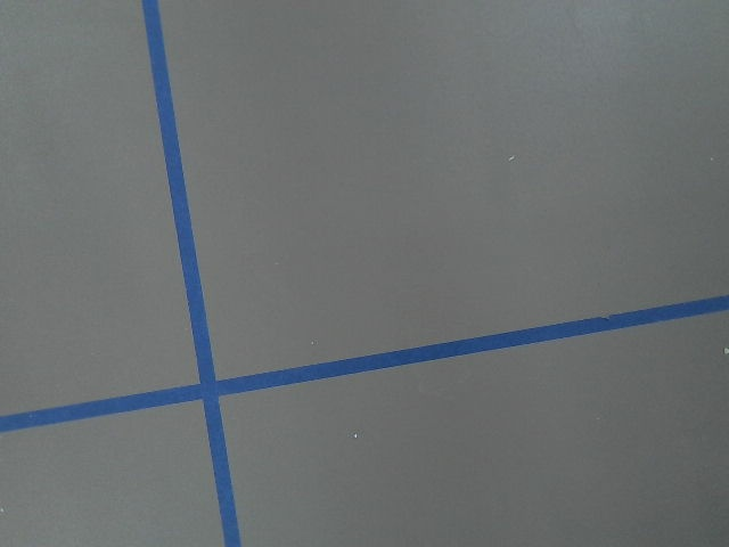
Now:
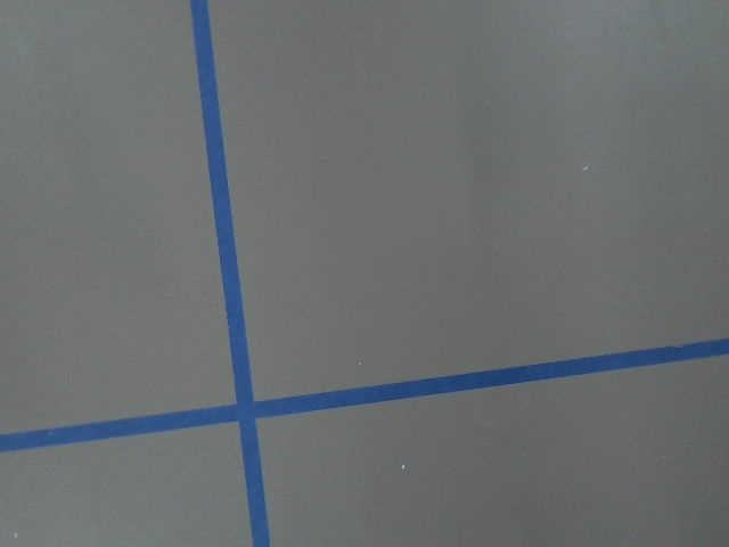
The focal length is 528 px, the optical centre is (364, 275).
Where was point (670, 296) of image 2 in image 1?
[595, 271]
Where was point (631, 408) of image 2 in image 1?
[564, 375]
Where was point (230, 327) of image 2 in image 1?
[192, 314]
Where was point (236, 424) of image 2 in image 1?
[200, 402]
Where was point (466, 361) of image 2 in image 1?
[409, 337]
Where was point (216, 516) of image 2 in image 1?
[185, 487]
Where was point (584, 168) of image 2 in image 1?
[511, 157]
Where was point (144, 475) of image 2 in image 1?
[117, 452]
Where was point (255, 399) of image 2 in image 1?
[217, 378]
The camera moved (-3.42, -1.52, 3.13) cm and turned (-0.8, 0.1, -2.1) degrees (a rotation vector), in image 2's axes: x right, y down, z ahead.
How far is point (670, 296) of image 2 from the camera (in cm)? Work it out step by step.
Match in image 1: (595, 271)
Lens distortion: small
With the camera's turn undone = (595, 271) rotated by (0.8, -0.1, 2.1) degrees = (594, 272)
Disparity in x = 594 - 670 = -76 px
Pixels from centre = 594 - 364 = 230 px
Depth = (focal length * move right - pixels from centre * move ahead) / disparity = (528 * (-3.42) - 230 * 3.13) / (-76) = (-1805.76 - 719.9) / (-76) = -2525.66 / (-76) = 33.2 cm
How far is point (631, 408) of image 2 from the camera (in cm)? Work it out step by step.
Match in image 1: (564, 375)
Lens distortion: small
With the camera's turn undone = (564, 375) rotated by (0.8, -0.1, 2.1) degrees = (559, 375)
Disparity in x = 559 - 631 = -72 px
Pixels from centre = 559 - 364 = 195 px
Depth = (focal length * move right - pixels from centre * move ahead) / disparity = (528 * (-3.42) - 195 * 3.13) / (-72) = (-1805.76 - 610.35) / (-72) = -2416.11 / (-72) = 33.6 cm
